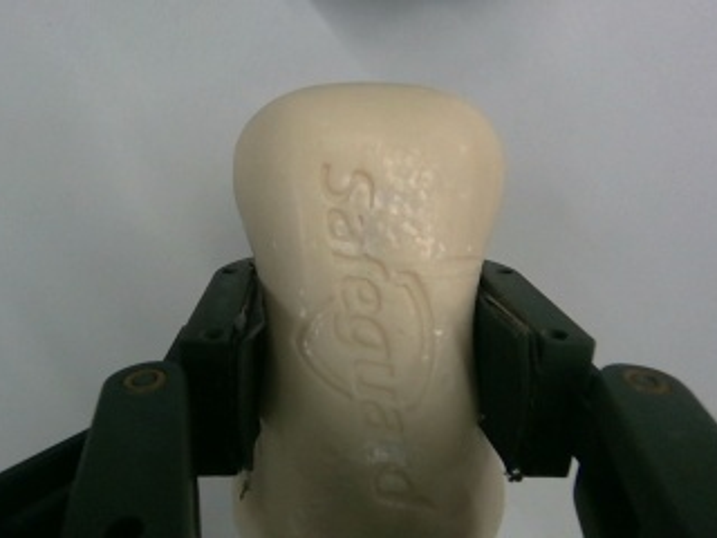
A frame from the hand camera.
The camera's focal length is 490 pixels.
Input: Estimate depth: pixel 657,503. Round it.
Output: Looks like 5 cm.
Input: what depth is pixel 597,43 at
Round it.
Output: Its depth is about 19 cm.
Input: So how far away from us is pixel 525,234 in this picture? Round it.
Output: 18 cm from the camera.
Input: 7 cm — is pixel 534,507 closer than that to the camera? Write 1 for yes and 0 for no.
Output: 0
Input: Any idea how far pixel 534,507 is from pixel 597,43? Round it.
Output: I get 17 cm.
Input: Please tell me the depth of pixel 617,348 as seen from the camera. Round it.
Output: About 18 cm from the camera.
